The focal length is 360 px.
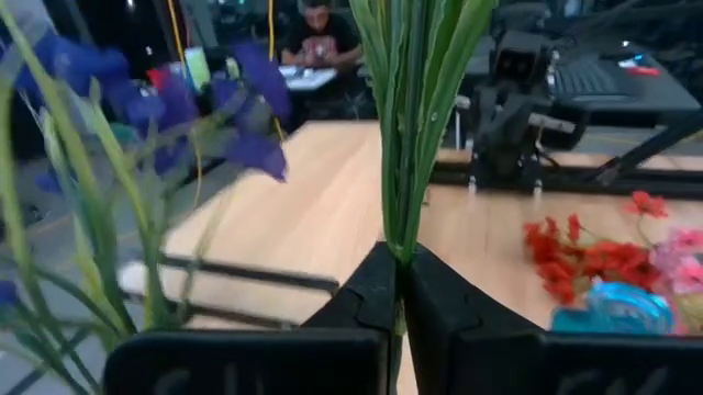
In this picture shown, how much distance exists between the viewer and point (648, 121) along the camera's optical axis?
753 mm

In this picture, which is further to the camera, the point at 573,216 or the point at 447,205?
the point at 447,205

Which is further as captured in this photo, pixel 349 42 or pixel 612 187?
pixel 349 42

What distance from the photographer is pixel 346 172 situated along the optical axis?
1.345 ft

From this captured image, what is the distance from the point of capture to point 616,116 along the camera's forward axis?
774mm

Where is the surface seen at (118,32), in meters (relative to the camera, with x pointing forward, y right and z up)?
(3.233, -2.175, 1.554)

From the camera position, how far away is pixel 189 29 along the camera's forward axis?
3136 mm

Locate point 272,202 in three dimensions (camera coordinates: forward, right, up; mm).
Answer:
(366, -84, -1)

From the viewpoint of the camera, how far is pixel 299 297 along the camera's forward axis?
24.1 centimetres

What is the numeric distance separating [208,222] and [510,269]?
36.5cm

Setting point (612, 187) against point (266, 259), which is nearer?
point (266, 259)

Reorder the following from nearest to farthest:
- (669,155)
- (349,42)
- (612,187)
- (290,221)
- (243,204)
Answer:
(290,221) < (243,204) < (612,187) < (669,155) < (349,42)

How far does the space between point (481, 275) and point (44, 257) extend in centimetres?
257.9

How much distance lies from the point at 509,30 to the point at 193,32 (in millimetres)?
3421

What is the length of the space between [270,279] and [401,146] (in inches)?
5.87

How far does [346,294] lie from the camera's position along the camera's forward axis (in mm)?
72

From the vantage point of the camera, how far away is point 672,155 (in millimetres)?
661

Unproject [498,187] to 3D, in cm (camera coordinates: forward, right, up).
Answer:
(62.7, 25.3, 2.5)

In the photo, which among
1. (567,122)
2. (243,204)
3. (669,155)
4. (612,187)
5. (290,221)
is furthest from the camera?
(669,155)

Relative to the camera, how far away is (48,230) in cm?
235.2

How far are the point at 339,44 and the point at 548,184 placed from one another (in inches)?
86.28

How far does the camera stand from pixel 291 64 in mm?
2474

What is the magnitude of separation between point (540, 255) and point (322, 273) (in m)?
0.325
